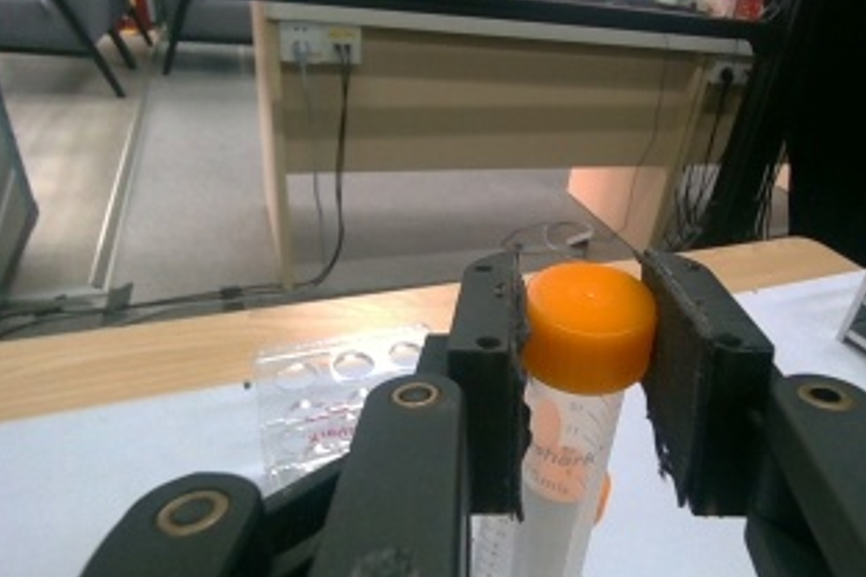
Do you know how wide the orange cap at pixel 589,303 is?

My estimate is 2.0cm.

